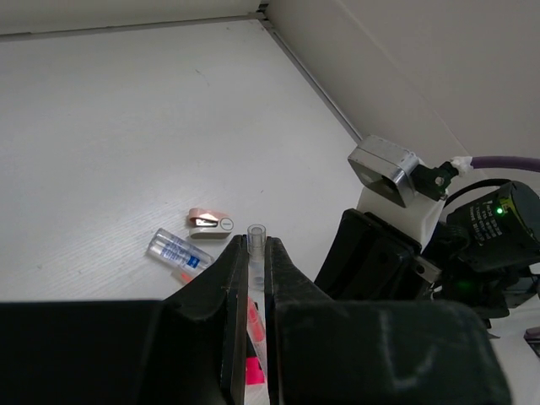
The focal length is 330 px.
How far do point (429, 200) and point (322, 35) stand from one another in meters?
0.71

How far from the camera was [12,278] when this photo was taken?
36.2cm

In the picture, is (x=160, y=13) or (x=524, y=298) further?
(x=160, y=13)

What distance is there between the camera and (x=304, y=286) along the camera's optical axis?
8.8 cm

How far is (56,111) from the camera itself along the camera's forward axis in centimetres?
46.9

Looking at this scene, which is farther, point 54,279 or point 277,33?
point 277,33

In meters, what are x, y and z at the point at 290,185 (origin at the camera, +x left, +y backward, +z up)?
(-0.034, -0.615, 0.041)

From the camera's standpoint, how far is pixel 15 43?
48.6cm

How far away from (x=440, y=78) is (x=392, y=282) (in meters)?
0.60

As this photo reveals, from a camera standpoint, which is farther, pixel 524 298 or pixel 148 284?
pixel 148 284

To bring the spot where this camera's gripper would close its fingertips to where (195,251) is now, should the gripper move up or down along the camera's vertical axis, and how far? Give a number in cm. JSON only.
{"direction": "down", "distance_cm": 4.3}

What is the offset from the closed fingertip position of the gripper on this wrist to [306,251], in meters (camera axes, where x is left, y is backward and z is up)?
(-0.064, -0.415, -0.058)

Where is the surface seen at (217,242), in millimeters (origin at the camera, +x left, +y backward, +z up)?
(83, -495, -53)

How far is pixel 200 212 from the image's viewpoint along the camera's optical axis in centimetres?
48.0

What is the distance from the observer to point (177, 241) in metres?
0.44

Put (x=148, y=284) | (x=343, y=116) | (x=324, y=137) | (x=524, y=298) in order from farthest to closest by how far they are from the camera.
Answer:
(x=343, y=116) > (x=324, y=137) > (x=148, y=284) > (x=524, y=298)

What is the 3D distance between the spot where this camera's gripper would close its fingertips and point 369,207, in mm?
125

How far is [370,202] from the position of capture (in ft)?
0.80

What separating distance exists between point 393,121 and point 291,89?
24.9 cm

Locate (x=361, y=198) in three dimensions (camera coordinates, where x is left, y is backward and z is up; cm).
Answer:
(-6.8, -25.2, 0.7)

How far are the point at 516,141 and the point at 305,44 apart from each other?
0.53 metres

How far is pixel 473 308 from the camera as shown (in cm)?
29.8

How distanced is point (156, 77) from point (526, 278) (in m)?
0.60

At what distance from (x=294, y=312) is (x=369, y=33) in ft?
2.68

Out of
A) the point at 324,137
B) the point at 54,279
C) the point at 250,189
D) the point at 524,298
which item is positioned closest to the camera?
the point at 524,298

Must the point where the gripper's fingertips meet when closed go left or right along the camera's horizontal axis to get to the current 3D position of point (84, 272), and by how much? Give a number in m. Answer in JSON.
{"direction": "left", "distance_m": 0.222}

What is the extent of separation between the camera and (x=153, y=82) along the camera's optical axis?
1.878ft
